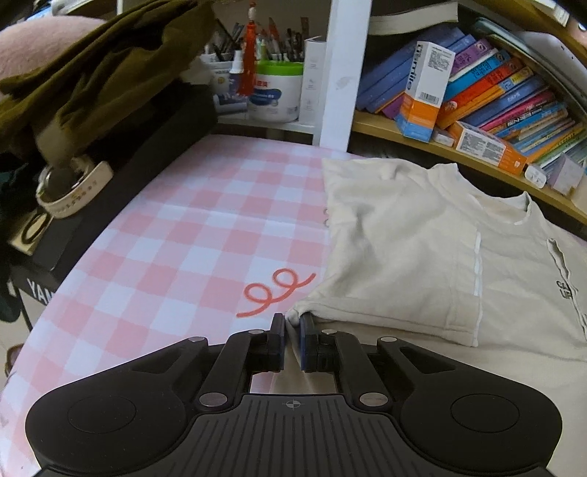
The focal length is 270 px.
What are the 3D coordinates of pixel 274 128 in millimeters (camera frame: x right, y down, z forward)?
(-31, -197, 403)

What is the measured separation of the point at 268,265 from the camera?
20.2cm

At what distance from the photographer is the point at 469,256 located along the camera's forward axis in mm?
210

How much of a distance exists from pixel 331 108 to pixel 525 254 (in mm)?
295

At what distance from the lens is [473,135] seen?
0.32m

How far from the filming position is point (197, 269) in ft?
0.63

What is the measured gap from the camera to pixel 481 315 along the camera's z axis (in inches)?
6.80

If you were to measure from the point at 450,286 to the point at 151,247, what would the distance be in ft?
0.79

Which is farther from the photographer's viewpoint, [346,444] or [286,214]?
[286,214]

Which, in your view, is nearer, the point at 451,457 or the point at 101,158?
the point at 451,457

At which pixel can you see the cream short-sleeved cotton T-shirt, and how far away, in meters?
(422, 257), 0.206 meters

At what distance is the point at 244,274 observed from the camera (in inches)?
7.63

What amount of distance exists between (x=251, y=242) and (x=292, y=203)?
6.5cm

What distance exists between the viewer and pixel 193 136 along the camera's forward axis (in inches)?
13.23

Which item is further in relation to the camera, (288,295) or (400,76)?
(400,76)

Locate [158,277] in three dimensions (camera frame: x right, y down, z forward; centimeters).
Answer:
(-9.9, 1.8, 18.2)

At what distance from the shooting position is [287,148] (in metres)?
0.35

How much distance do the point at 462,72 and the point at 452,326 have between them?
384mm
